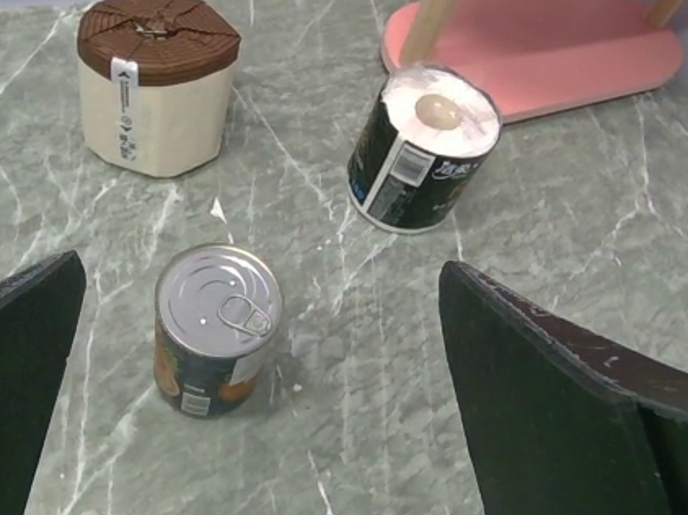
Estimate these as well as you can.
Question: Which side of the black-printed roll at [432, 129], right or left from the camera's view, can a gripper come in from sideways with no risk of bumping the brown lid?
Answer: right

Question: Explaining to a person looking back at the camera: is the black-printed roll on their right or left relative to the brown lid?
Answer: left

